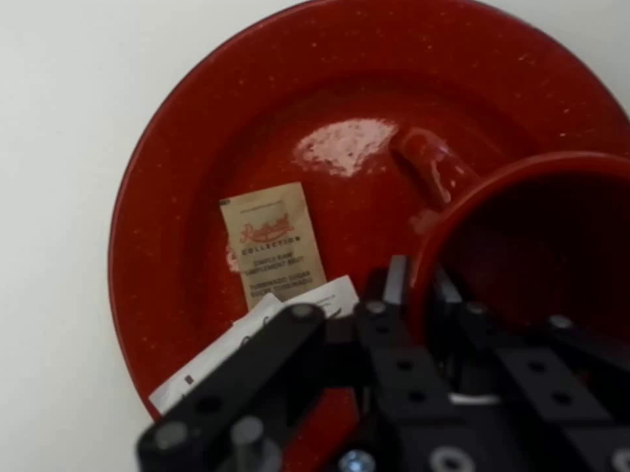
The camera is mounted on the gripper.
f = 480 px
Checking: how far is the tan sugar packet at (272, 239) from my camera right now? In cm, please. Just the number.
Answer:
24.6
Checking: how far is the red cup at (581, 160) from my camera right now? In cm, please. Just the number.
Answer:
14.0
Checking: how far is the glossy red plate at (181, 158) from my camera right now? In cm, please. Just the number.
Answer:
23.7
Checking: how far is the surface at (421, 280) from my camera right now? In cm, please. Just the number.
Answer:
14.6
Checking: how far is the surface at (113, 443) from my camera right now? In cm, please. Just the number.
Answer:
26.7
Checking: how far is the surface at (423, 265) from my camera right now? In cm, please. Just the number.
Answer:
14.6
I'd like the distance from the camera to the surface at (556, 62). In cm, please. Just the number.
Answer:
21.4
